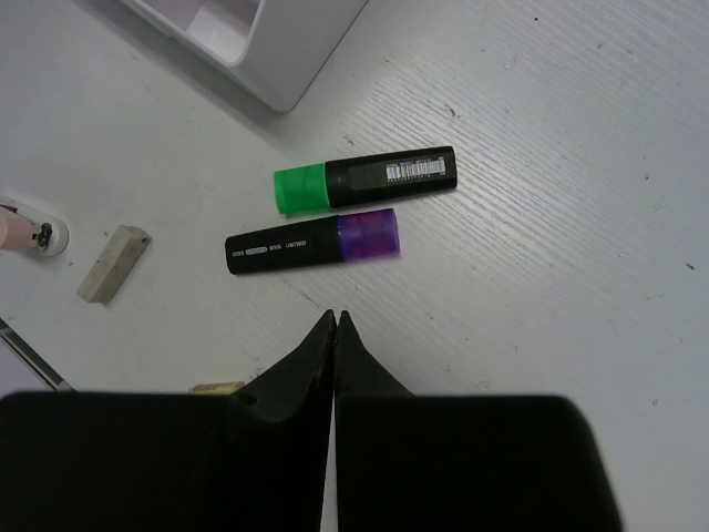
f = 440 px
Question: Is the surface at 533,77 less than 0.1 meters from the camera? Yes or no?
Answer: no

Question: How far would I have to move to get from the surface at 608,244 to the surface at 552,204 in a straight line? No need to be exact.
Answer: 0.04 meters

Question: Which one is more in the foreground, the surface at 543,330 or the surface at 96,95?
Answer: the surface at 543,330

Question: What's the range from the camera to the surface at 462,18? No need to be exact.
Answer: 0.25 meters

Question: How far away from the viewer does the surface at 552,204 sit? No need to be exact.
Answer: 0.24 meters

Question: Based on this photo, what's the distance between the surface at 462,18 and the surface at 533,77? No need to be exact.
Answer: 0.05 meters

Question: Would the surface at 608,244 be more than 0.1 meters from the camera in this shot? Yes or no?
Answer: yes

